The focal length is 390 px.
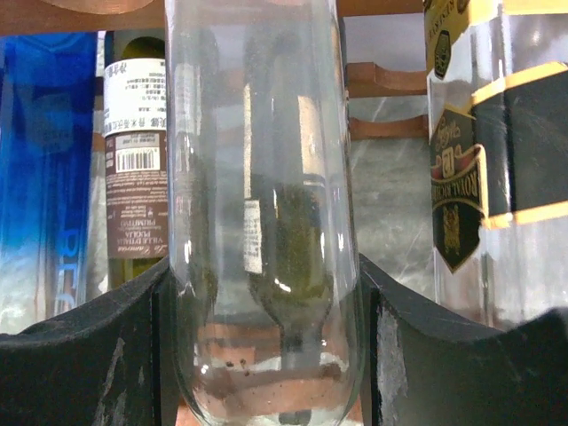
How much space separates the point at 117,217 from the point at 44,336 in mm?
186

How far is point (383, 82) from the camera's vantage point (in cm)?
30.1

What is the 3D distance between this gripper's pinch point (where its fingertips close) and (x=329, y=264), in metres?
0.042

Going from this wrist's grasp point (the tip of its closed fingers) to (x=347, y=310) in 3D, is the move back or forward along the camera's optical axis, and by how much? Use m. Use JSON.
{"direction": "back", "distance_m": 0.038}

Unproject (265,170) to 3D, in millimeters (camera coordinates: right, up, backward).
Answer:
(-5, 12, -107)

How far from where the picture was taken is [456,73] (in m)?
0.150

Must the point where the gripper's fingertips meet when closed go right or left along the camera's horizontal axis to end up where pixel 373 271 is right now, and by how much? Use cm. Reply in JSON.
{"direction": "right", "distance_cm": 3.1}

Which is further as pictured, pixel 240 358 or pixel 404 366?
pixel 240 358

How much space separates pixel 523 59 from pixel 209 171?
112 millimetres

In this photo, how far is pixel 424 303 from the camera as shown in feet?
0.294

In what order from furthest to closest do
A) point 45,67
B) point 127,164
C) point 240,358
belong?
point 45,67
point 127,164
point 240,358

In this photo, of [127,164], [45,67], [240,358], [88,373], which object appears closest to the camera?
[88,373]

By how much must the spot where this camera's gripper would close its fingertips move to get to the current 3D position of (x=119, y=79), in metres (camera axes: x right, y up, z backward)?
(-0.101, 0.103, -0.095)

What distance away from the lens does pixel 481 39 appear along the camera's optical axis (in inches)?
5.33

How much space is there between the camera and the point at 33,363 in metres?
0.054

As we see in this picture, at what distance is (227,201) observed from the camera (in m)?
0.107

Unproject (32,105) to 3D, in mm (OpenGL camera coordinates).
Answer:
(-167, 72, -255)

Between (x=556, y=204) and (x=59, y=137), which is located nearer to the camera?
(x=556, y=204)

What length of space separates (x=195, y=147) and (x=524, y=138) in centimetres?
10.8

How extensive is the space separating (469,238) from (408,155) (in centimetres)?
30.6

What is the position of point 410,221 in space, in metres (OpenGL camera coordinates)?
(0.139, -0.009, -0.422)

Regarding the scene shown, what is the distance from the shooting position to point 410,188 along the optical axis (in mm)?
427

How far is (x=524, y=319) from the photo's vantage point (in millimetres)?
129

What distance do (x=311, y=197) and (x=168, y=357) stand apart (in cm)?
6.0

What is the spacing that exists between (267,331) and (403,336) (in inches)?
1.60

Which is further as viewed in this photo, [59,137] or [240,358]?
[59,137]

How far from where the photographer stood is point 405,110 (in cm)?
43.7
